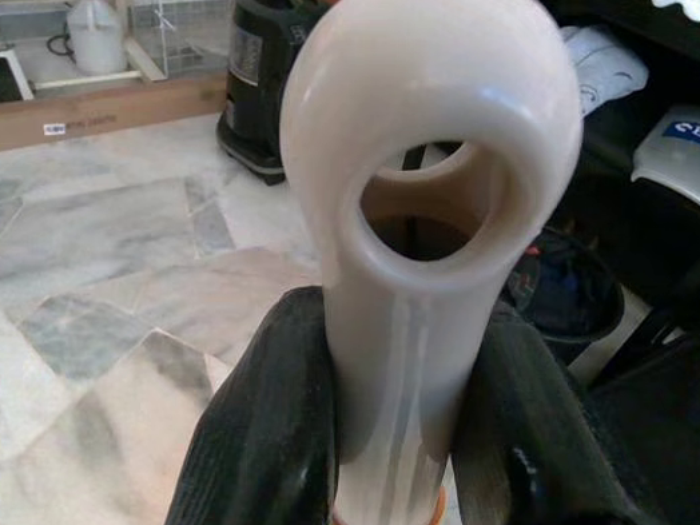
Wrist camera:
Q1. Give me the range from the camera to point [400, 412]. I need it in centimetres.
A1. 7.5cm.

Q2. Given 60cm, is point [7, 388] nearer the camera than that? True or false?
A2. False.

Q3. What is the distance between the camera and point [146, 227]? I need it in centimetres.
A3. 118.0cm.

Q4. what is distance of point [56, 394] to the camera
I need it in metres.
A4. 0.878m.

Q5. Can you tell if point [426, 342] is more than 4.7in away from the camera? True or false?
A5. False.

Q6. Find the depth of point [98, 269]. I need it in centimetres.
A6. 107.5cm.

